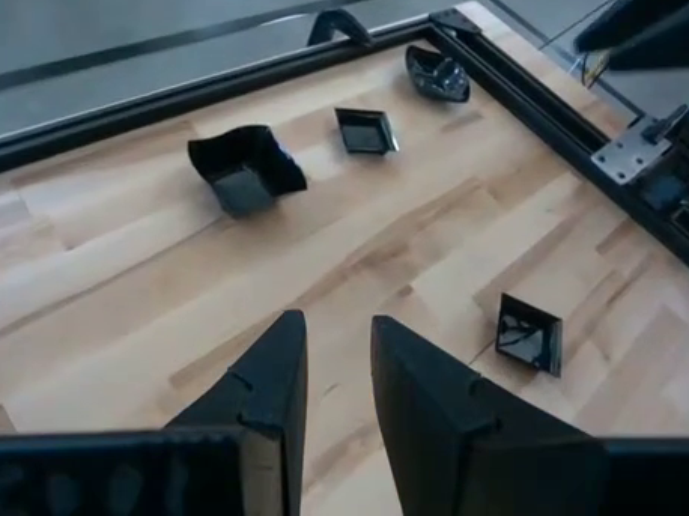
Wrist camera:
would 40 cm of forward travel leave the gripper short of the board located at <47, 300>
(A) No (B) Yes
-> (A) No
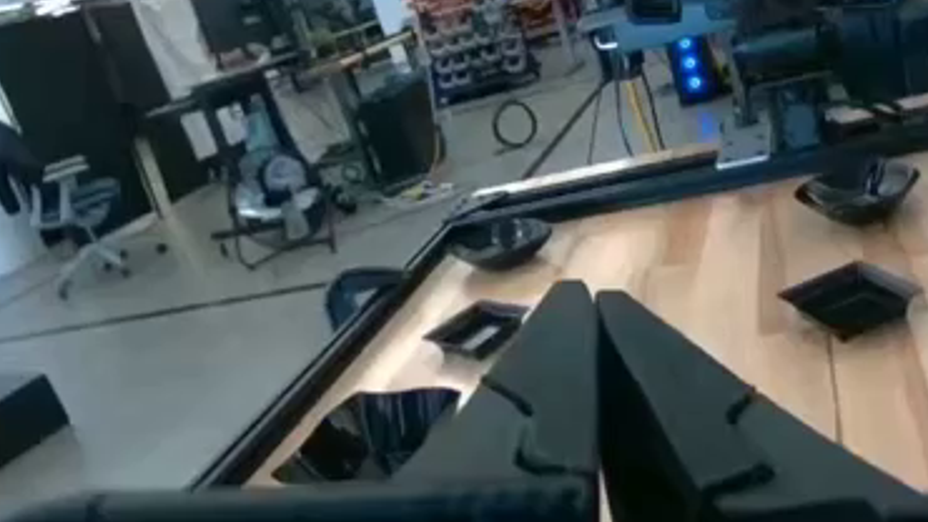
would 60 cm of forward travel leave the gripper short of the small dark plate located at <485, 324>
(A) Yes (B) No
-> (B) No
